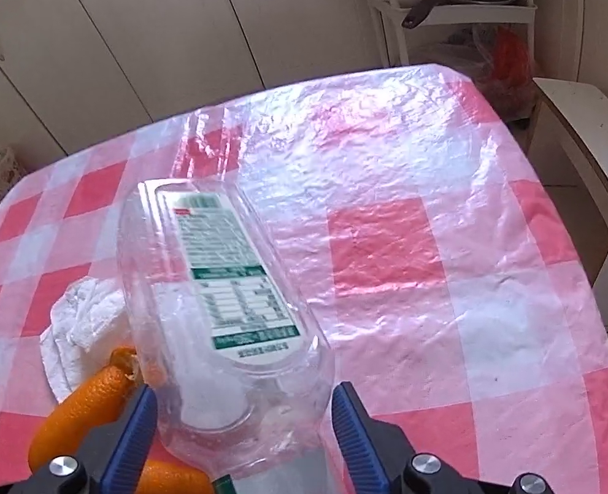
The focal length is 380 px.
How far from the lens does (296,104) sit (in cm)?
28.9

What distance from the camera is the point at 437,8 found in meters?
0.605

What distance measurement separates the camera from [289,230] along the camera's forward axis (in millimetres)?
211

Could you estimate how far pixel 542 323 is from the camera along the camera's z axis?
0.480 ft

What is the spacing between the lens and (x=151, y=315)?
0.333 feet

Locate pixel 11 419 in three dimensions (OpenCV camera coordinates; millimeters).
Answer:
(-181, 104, 166)

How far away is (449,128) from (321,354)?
0.632 feet

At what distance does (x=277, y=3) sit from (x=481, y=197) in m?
0.881

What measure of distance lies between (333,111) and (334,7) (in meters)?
0.766

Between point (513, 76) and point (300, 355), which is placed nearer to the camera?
point (300, 355)

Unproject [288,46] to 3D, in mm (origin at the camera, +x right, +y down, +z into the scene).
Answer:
(-22, -549, 928)

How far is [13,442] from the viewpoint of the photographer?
156mm

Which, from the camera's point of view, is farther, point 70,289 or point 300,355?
point 70,289

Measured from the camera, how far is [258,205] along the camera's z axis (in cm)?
22.9

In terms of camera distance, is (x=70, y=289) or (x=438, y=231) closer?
(x=438, y=231)

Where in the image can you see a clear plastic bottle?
[233, 331]

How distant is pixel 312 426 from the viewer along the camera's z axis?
0.101 meters

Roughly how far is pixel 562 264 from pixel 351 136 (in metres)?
0.155
